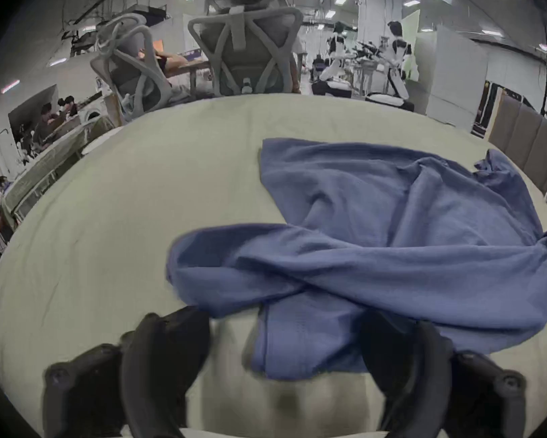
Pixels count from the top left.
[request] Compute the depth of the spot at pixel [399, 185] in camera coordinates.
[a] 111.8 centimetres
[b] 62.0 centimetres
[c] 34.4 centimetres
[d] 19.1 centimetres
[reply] d
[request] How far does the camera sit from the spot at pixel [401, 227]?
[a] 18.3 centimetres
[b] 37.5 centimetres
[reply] a
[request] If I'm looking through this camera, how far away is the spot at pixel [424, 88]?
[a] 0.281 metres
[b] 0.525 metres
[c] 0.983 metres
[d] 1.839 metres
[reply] d
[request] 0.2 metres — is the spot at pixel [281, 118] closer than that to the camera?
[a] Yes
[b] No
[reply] b
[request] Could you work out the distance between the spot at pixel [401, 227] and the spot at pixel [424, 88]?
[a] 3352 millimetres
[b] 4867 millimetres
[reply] a
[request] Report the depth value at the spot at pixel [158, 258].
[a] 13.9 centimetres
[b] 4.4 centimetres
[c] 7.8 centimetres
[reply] a
